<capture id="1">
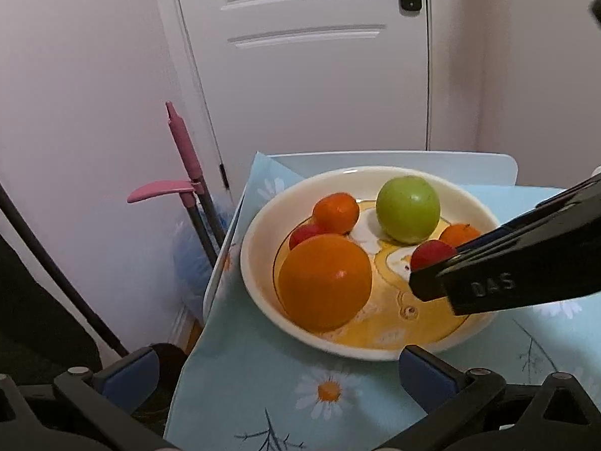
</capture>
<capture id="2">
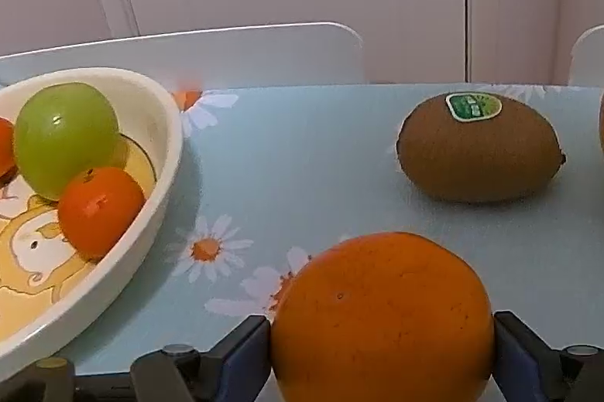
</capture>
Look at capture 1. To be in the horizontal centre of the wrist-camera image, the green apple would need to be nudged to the left.
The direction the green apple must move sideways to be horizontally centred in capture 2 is right.
